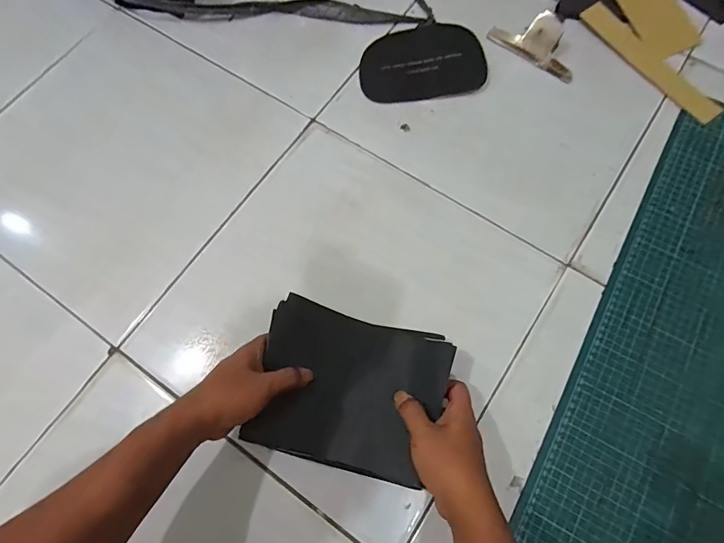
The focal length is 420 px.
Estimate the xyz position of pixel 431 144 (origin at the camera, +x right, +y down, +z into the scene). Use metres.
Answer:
(0.099, -0.180, 0.597)

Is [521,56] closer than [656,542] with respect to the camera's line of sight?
No

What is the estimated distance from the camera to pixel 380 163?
0.578 meters

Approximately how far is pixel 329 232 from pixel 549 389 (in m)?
0.323

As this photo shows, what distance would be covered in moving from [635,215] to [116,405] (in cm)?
69.5

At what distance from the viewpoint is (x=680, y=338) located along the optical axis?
493 millimetres

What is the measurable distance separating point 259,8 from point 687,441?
826 millimetres

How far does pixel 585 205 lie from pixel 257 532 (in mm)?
556

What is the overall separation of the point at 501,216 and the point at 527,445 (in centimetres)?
28.8

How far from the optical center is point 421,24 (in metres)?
0.659

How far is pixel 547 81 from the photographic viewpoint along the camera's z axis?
615 millimetres

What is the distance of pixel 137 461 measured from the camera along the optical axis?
13.49 inches

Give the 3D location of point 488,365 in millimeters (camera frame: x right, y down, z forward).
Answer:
(148, 110, 492)

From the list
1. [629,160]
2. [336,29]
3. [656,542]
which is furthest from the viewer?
[336,29]

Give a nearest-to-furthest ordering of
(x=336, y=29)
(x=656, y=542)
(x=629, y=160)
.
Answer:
1. (x=656, y=542)
2. (x=629, y=160)
3. (x=336, y=29)

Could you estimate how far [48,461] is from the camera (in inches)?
18.75

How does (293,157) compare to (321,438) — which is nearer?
(321,438)

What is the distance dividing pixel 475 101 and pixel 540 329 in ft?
1.107

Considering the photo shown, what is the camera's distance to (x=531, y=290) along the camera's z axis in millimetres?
517

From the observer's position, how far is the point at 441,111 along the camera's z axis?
60.8cm

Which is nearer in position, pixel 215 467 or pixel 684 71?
pixel 215 467

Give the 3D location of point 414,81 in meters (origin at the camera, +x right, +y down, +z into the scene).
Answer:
(0.077, -0.281, 0.621)

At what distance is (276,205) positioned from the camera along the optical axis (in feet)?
1.847
